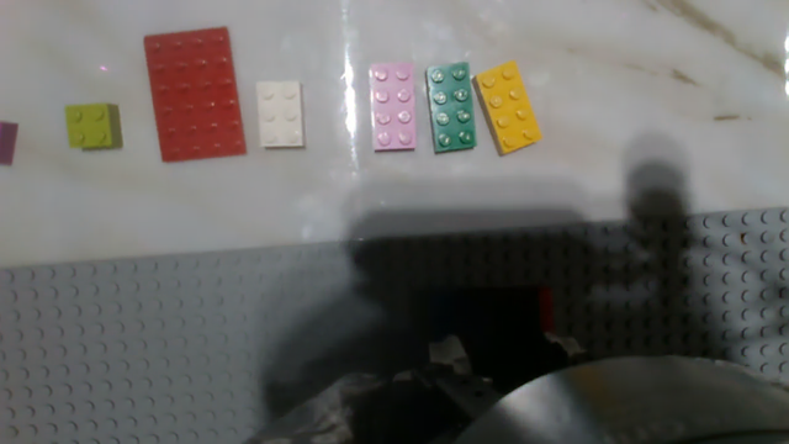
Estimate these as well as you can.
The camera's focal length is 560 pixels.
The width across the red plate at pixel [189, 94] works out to 3 cm.
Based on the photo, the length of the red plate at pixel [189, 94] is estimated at 5 cm.
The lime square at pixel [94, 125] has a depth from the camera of 21 cm.
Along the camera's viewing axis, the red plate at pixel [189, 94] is 22 cm out.
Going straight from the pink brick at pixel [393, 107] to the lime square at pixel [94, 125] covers 11 cm.
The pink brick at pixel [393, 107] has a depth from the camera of 21 cm.
